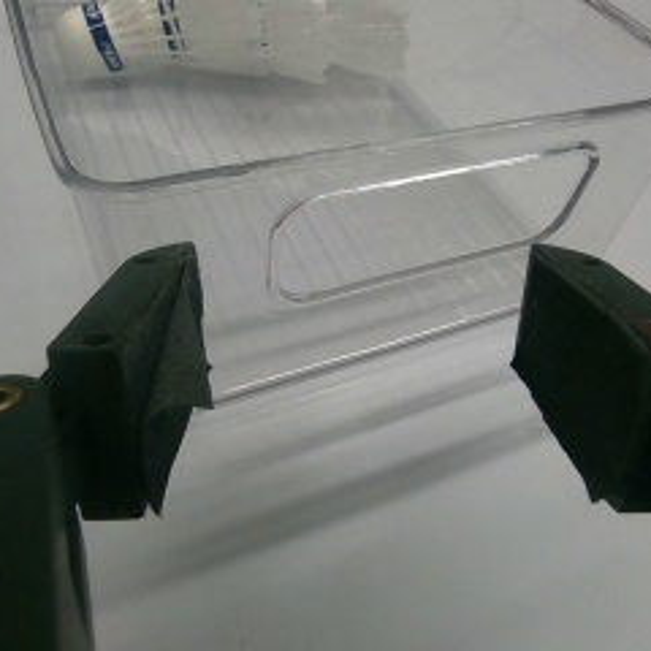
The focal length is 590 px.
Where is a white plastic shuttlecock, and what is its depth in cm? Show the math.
Position in the image: (240, 36)
Edge pixels: (58, 40), (408, 40)
Apparent size = 408 - 58 = 350 px
True size ≈ 17.2 cm
Distance = focal length * true size / apparent size = 590 * 17.2 / 350 = 29.0 cm
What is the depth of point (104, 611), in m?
0.125
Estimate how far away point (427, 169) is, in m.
0.123
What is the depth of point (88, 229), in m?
0.104
